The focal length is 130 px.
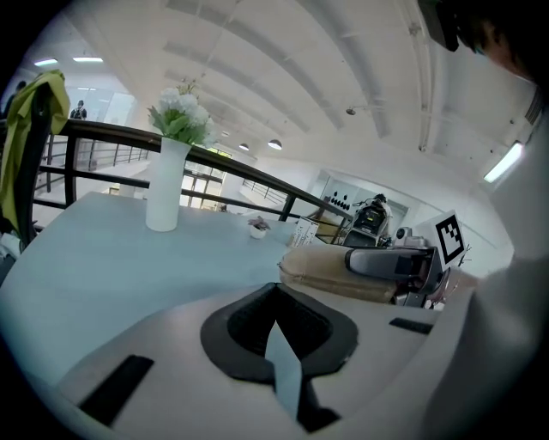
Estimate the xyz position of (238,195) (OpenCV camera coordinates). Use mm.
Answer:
(-1661, -1058, 5686)

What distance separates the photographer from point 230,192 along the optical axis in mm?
5532

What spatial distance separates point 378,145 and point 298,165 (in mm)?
2748

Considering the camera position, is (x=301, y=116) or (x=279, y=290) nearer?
(x=279, y=290)

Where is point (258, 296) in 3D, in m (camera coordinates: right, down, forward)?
(-0.012, 0.054, 0.081)

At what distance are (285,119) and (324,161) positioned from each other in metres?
2.040

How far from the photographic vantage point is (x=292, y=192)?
38.30 inches

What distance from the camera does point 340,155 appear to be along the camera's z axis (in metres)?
3.476

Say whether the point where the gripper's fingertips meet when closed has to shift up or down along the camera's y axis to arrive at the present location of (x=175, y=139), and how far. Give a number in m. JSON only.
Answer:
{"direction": "up", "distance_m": 0.234}

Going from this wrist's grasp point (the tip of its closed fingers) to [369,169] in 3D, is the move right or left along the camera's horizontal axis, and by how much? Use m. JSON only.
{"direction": "right", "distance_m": 2.514}

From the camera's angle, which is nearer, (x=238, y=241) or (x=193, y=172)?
(x=238, y=241)

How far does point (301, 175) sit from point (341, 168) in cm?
146.0

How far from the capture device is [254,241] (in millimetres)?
467

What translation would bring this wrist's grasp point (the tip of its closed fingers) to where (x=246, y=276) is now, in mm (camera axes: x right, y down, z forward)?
(-76, 82, 175)

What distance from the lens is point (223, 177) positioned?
5238 mm

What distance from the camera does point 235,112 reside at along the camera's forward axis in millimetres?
3860

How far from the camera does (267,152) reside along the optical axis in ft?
18.796

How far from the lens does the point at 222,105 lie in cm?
352.4

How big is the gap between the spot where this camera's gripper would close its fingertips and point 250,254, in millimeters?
284

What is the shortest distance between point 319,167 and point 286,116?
2.081 metres

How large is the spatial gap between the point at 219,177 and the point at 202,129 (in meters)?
5.688

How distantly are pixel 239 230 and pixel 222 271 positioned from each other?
0.795ft

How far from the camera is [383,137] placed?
101.59 inches

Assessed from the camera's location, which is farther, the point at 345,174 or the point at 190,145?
the point at 345,174

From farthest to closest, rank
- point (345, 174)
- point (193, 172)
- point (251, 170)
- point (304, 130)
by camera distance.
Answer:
point (193, 172) > point (304, 130) > point (345, 174) > point (251, 170)

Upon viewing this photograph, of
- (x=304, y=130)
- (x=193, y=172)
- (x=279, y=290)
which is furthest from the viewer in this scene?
(x=193, y=172)

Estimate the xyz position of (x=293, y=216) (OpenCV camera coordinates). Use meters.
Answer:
(0.166, -0.016, 1.152)
